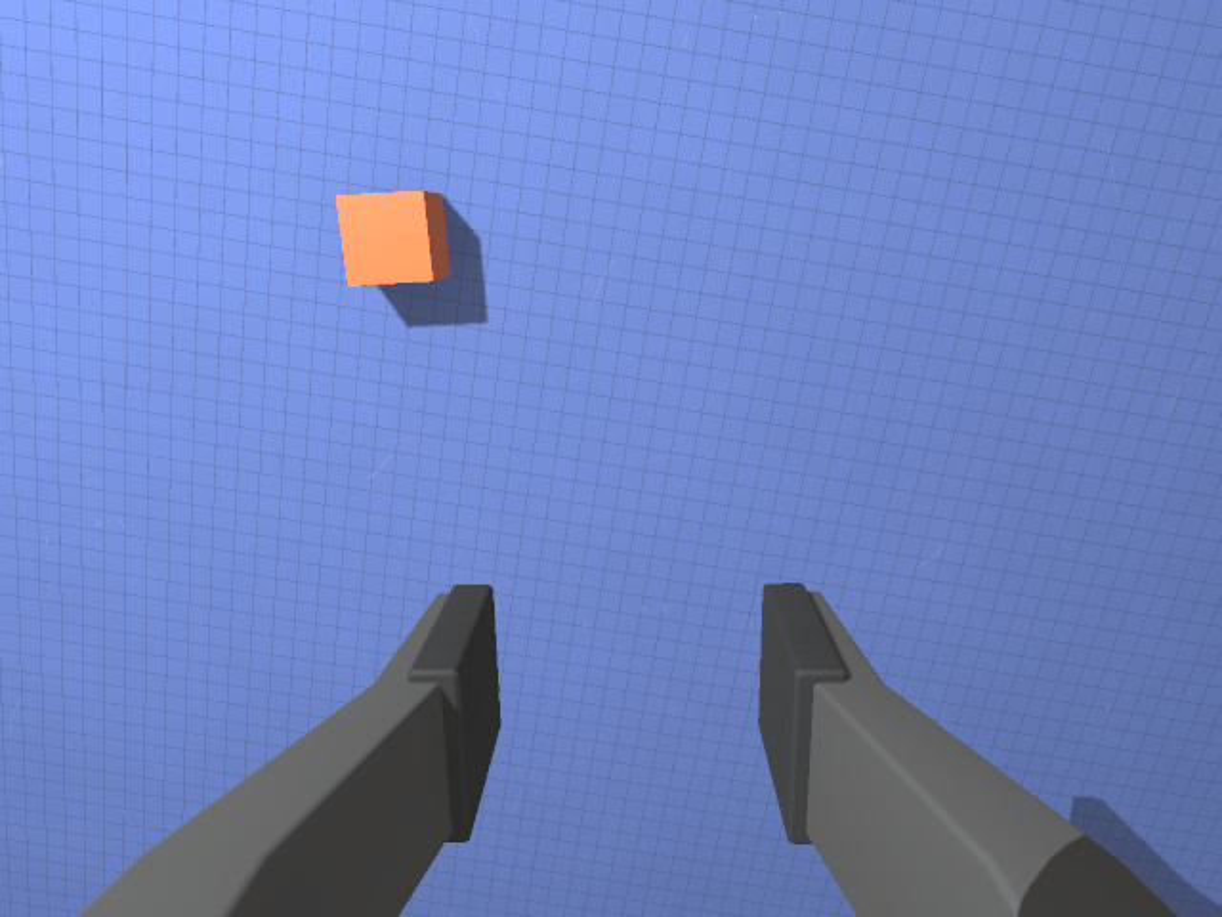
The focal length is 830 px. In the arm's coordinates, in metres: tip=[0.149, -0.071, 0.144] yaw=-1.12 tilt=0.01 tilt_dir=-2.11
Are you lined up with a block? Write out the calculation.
Block: at (394, 237)
Going straight down, the gripper lands at: (627, 404)
Gap right in the picture ≈ -0.074 m
Gap up in the picture ≈ 0.061 m
Picture right, in the arm's axes = (cos(yaw), sin(yaw)) = (cos(-1.12), sin(-1.12)) = (0.436, -0.900)
Picture up, in the arm's axes = (-sin(yaw), cos(yaw)) = (0.900, 0.436)
Move = gap right · picture right + gap up · picture up = -0.074 · (0.436, -0.900) + 0.061 · (0.900, 0.436) = (0.023, 0.093) m
Target = tip + move = (0.149, -0.071) + (0.023, 0.093) = (0.172, 0.022) m
Length of the move = √(0.023² + 0.093²) = 0.096 m
Lined up (within 0.02 m)? 0.096 ≥ 0.02, so no
